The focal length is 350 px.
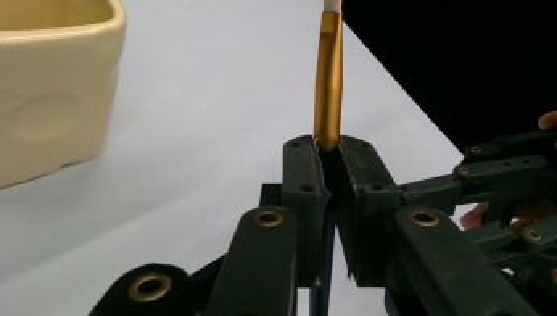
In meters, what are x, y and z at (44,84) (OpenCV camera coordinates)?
(-0.100, -0.031, 0.156)

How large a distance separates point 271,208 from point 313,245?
0.54 inches

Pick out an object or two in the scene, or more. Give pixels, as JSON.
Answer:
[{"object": "gold ferrule", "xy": [329, 87]}]

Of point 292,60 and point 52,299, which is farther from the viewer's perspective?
point 292,60

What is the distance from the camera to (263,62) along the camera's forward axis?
38.5 cm

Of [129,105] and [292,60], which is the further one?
[292,60]

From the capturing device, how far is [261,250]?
0.065 meters

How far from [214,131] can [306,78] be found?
0.154 m

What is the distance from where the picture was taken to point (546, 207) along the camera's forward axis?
0.187 meters

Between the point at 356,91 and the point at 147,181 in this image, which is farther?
the point at 356,91

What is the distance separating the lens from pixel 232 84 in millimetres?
342

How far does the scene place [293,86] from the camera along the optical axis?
0.387 m

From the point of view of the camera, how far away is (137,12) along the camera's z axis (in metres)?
0.335

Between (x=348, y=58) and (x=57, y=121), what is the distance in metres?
0.380

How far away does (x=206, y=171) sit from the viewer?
0.898ft

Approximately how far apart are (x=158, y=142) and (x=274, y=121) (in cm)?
11.5

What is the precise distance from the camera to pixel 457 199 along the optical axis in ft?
0.575

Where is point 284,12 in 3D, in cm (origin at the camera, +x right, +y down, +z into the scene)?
(0.8, -19.2, 46.4)
